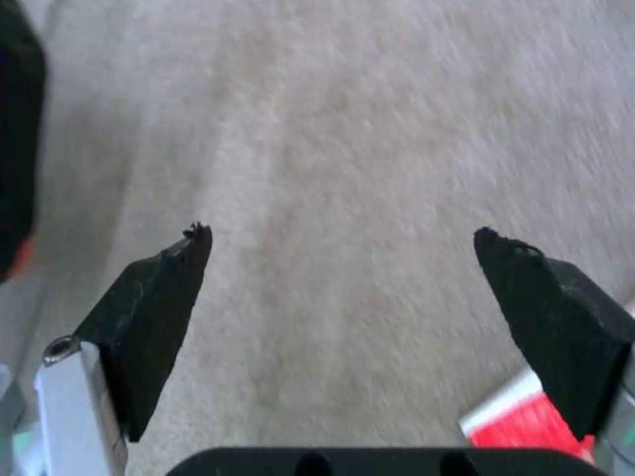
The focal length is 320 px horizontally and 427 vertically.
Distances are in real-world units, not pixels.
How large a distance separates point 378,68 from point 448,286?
17.4 cm

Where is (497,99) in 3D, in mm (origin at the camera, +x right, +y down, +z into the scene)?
(153, -89, 273)

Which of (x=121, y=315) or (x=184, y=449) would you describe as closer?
(x=121, y=315)

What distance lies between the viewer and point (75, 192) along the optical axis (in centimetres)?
40.8

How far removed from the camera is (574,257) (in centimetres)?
22.9

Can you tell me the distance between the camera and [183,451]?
28.2cm

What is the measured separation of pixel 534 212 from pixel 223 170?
0.286m

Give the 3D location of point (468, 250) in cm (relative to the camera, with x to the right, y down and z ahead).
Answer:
(11.8, 0.7, 25.2)

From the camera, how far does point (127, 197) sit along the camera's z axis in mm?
377

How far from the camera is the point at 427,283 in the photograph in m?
0.255

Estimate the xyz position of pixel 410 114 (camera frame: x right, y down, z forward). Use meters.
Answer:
(0.085, -0.085, 0.295)

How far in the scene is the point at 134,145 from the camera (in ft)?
1.297

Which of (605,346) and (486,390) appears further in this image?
(486,390)

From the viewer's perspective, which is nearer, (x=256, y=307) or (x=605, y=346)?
(x=605, y=346)

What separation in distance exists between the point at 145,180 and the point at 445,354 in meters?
0.346

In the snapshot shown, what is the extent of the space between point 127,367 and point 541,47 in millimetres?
340

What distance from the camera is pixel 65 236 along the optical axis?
39.3cm

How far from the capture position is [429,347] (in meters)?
0.243

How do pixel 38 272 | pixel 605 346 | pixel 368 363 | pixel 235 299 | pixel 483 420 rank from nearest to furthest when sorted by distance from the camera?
pixel 605 346 < pixel 483 420 < pixel 368 363 < pixel 235 299 < pixel 38 272

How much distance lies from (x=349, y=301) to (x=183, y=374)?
6.50 inches

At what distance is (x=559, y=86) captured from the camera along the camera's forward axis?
0.261 m

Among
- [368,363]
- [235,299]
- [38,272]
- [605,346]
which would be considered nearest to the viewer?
[605,346]

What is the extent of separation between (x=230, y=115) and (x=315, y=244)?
160 millimetres
